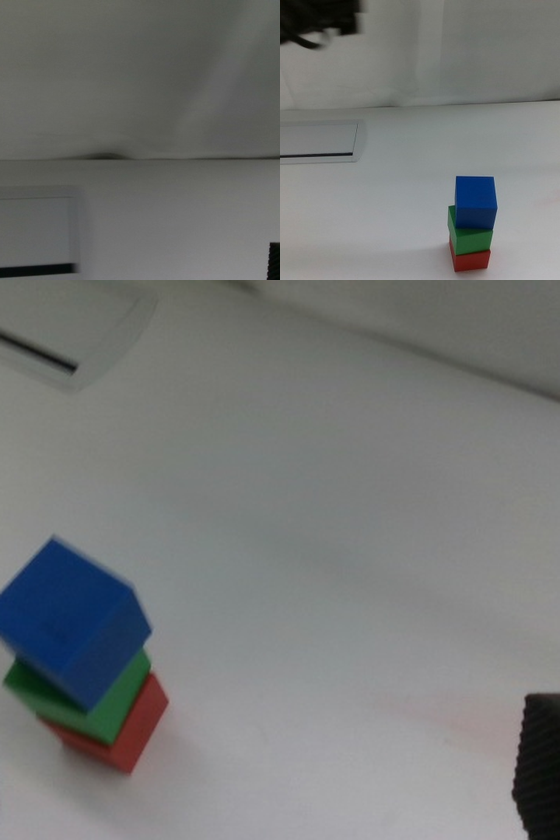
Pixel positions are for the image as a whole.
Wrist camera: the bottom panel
Give the straight-line distance between the blue cube at (64,621) and the tool tip. 20.1 centimeters.
